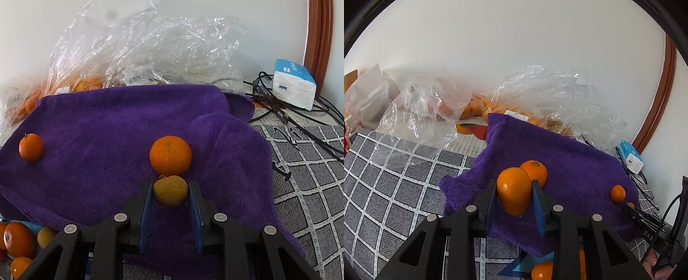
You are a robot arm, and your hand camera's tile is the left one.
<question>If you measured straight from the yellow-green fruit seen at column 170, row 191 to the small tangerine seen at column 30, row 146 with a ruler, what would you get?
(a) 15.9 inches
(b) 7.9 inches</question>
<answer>(b) 7.9 inches</answer>
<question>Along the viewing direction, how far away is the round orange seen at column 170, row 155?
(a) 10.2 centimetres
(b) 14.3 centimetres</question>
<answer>(b) 14.3 centimetres</answer>
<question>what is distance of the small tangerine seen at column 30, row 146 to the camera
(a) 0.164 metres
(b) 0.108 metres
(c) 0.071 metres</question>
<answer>(a) 0.164 metres</answer>
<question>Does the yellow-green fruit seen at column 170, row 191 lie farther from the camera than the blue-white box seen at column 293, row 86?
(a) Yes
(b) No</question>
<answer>(b) No</answer>
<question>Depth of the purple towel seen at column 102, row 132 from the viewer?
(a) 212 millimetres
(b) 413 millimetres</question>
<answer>(a) 212 millimetres</answer>
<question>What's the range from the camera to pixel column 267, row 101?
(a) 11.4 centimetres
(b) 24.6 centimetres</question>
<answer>(b) 24.6 centimetres</answer>
